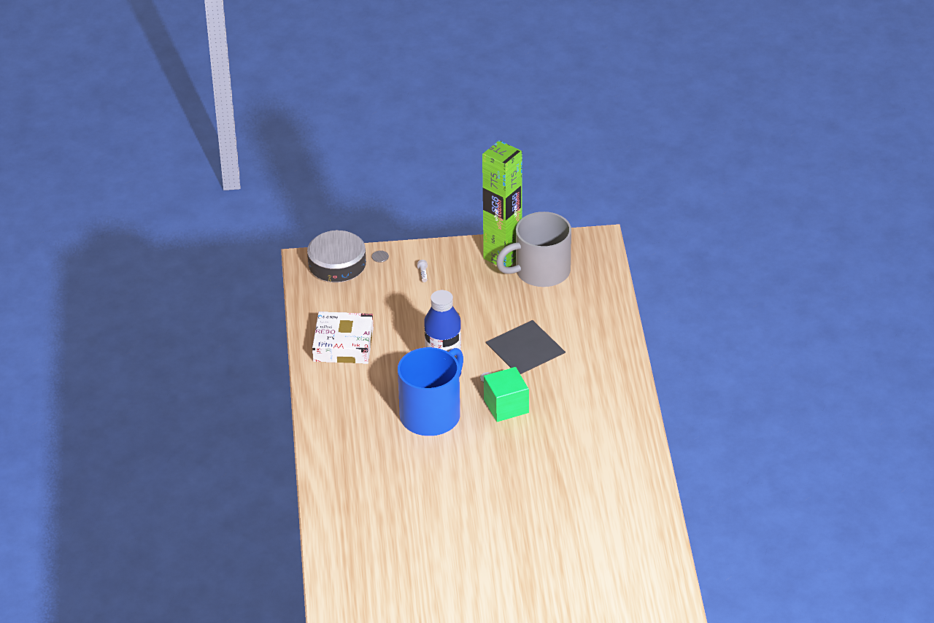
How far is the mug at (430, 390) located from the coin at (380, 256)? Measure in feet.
1.3
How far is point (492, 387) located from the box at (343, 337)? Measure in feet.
0.8
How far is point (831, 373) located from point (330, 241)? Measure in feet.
4.7
